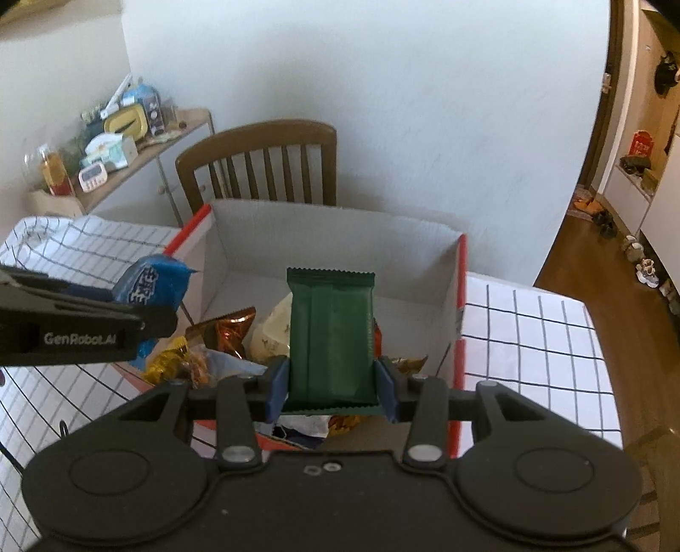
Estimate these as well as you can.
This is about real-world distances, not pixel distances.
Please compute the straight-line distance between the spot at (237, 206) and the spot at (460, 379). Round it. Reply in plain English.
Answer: Somewhere around 0.28 m.
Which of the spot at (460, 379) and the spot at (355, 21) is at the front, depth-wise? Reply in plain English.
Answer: The spot at (460, 379) is closer to the camera.
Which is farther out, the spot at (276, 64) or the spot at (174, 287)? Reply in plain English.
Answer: The spot at (276, 64), by depth.
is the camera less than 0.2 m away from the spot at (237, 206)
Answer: no
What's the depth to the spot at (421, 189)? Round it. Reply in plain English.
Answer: It's roughly 1.00 m from the lens.
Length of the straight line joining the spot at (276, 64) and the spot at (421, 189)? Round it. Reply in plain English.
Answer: It comes to 0.63 m.
